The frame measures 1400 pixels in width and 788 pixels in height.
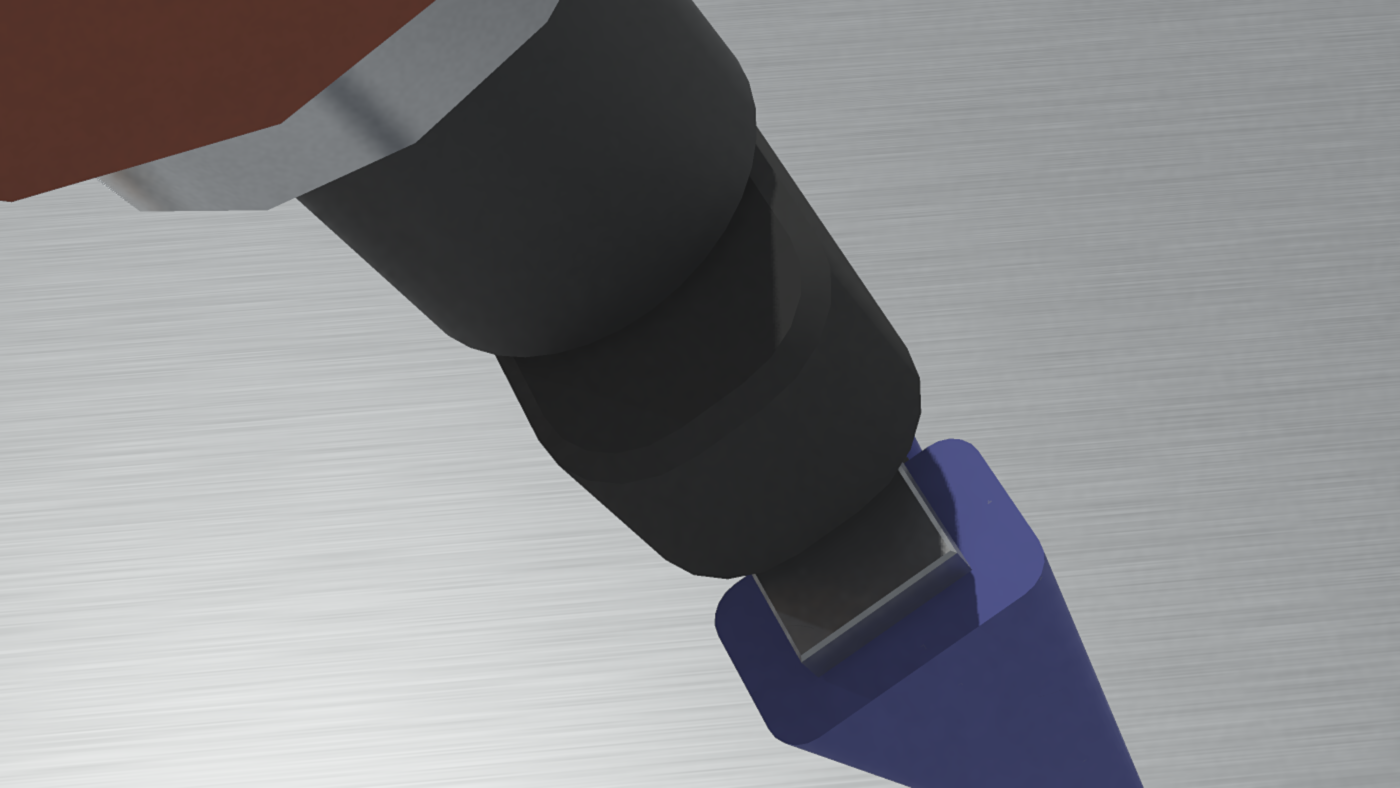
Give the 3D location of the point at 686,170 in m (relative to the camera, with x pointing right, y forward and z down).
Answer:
(-0.002, 0.263, -0.025)

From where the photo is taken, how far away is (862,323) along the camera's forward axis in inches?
10.83

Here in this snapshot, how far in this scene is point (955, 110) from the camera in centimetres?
108.7

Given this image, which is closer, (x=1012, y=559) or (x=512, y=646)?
(x=1012, y=559)

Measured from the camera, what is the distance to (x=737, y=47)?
1.141 meters

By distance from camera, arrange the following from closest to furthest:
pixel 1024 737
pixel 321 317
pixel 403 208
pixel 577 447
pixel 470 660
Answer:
pixel 403 208, pixel 577 447, pixel 1024 737, pixel 470 660, pixel 321 317

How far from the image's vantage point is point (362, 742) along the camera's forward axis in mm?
760

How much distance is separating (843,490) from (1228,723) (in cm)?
51.1

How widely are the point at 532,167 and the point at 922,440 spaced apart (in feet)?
2.115

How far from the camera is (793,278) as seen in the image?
0.878 feet

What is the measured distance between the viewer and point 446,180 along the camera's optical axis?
0.246m

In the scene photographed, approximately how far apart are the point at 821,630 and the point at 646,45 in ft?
0.244

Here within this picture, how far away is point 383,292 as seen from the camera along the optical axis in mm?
973

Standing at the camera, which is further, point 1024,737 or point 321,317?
point 321,317

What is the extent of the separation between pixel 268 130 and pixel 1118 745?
174 millimetres

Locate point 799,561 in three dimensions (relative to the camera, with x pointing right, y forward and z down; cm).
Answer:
(1.2, 28.9, 2.0)

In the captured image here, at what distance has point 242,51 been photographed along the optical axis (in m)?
0.182

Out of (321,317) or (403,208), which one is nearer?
(403,208)

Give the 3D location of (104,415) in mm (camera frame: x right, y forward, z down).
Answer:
(-228, 907, 8)

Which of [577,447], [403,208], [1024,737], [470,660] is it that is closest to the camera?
[403,208]

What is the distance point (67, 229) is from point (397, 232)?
0.802 m

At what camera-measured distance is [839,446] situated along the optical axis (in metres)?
0.275

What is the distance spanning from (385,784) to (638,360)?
0.497 meters
